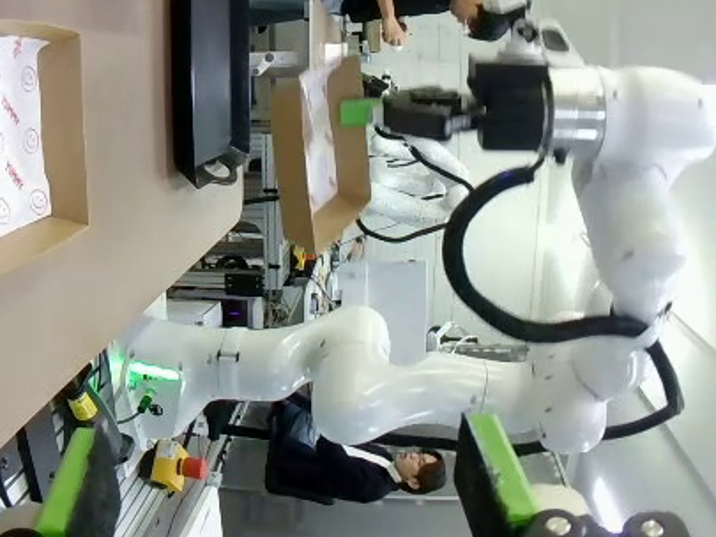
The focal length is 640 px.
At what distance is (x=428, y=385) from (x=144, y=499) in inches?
21.32

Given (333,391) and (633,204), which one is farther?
(333,391)

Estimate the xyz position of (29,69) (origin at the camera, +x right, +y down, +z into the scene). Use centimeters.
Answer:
(-22.4, -13.4, 38.2)

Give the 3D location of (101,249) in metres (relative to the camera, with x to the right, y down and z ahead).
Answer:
(-0.221, -0.014, 0.524)

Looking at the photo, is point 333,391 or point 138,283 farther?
point 333,391

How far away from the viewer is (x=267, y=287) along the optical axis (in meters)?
2.557

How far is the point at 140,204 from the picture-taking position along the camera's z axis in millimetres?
604

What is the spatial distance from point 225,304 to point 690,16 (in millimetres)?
2803

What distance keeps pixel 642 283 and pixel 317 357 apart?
20.92 inches

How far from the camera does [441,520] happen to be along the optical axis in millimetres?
3927

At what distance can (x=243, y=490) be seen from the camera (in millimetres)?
3922

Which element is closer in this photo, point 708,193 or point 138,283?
point 138,283

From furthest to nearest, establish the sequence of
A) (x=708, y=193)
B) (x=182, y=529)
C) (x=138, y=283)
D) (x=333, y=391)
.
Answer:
(x=708, y=193) → (x=182, y=529) → (x=333, y=391) → (x=138, y=283)

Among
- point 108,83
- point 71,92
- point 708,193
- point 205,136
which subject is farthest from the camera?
point 708,193

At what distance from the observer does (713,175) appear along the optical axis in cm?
280.1

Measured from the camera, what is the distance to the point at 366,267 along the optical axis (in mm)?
2766

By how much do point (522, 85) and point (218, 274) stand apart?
226.3 cm

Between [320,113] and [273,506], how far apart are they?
3805 millimetres

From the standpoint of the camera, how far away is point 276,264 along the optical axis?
2.456 meters

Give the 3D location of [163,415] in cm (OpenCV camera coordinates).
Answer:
(-29.7, 23.3, 94.5)

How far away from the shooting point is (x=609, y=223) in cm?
55.6

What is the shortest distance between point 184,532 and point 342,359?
1.646 ft

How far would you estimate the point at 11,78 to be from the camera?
0.364m
